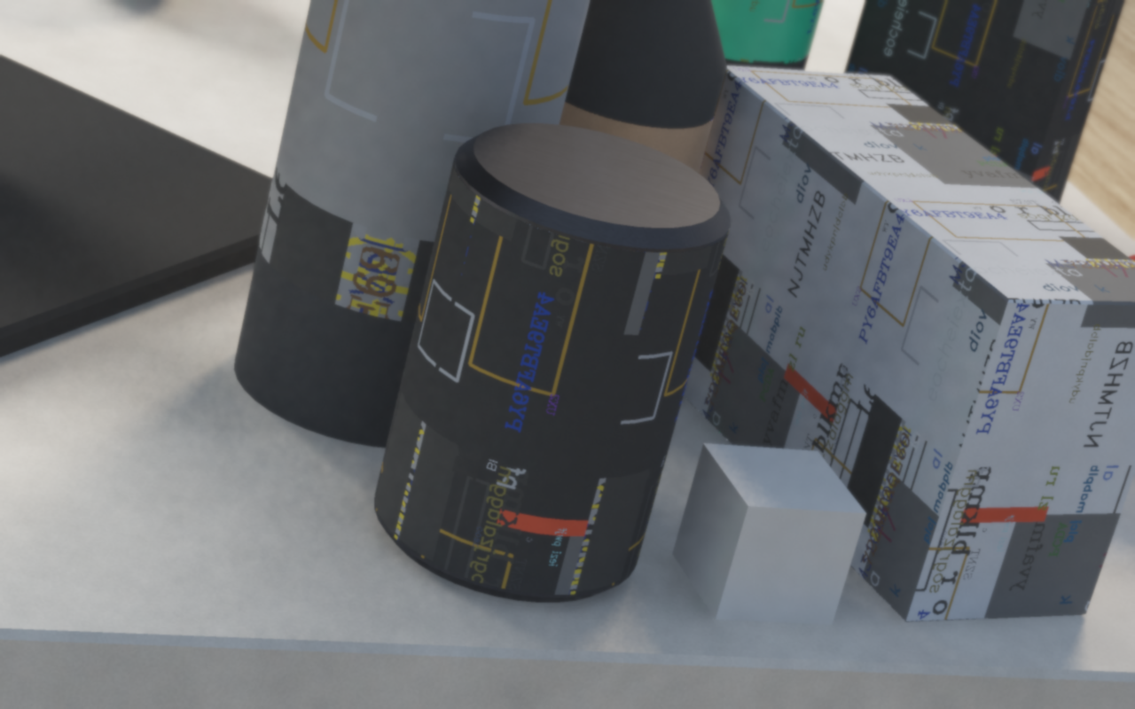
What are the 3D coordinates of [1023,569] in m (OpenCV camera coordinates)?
(0.128, 0.060, 0.870)

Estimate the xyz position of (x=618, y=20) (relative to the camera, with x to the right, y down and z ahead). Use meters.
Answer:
(0.015, -0.097, 0.904)

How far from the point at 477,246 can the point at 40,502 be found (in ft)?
0.44

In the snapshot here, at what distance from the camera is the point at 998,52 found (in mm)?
1173

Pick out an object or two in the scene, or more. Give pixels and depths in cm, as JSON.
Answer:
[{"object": "can", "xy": [549, 361], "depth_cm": 78.6}, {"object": "cube", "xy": [768, 534], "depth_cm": 82.7}]

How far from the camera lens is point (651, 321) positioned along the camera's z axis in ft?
2.58

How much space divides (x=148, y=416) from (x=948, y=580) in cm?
22.7

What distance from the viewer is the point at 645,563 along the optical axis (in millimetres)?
855

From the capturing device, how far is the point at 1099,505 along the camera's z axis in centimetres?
87.1

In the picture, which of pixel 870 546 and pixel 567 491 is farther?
pixel 870 546

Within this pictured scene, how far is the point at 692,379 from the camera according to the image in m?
0.96

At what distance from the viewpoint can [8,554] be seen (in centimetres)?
77.8

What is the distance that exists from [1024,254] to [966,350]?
38 millimetres

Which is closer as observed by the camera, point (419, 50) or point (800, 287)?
point (419, 50)

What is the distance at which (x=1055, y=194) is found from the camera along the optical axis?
1205 millimetres

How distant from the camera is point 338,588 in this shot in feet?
2.63

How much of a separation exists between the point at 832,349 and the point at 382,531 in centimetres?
14.6
